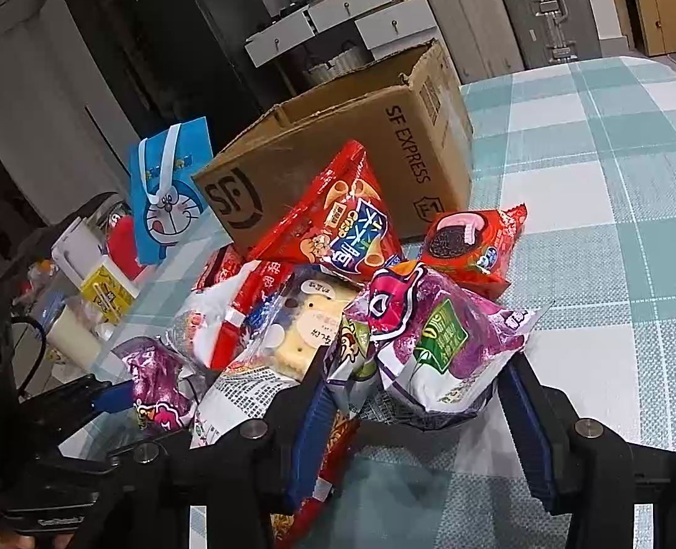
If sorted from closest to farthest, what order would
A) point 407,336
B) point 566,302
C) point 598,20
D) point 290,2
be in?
point 407,336 → point 566,302 → point 598,20 → point 290,2

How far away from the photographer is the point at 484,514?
0.434ft

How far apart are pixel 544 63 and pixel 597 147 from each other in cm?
155.9

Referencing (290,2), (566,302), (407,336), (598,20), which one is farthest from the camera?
(290,2)

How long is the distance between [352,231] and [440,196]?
0.074 metres

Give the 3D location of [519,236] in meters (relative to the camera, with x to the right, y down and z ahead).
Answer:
(0.119, -0.025, 0.232)

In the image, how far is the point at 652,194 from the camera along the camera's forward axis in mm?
191

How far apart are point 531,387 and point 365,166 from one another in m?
0.178

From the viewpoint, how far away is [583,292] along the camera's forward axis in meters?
0.179

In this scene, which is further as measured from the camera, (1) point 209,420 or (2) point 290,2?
(2) point 290,2

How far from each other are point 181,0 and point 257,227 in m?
2.318

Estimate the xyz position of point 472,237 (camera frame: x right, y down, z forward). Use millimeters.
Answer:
(78, -22, 212)

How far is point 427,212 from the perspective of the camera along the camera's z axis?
26.3 centimetres

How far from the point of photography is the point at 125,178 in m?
3.312

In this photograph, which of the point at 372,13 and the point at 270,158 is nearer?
the point at 270,158

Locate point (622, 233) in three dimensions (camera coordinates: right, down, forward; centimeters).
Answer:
(17.4, -2.5, 18.8)

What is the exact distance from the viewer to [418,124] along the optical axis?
8.56 inches

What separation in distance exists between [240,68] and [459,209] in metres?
2.228

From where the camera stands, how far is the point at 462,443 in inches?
6.36

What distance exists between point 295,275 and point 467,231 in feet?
0.357

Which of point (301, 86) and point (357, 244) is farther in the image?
point (301, 86)

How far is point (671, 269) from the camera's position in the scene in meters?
0.152

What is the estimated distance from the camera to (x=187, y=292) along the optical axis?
0.454 meters
